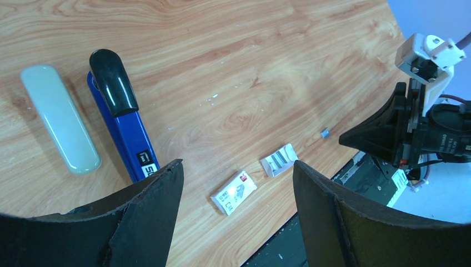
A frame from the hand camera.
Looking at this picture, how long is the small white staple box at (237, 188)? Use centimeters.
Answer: 5.6 cm
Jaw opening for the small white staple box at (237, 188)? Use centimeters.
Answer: 3.0 cm
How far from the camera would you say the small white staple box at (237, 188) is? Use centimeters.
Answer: 30.7 cm
